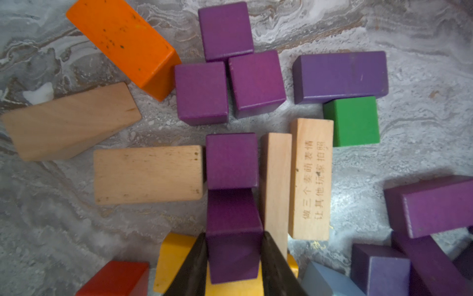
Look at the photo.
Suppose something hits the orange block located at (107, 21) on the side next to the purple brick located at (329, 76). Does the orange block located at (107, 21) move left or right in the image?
left
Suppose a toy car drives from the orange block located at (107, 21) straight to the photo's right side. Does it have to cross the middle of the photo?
yes
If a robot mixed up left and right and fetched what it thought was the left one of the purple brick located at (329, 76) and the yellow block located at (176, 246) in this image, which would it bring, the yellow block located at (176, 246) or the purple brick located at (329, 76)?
the purple brick
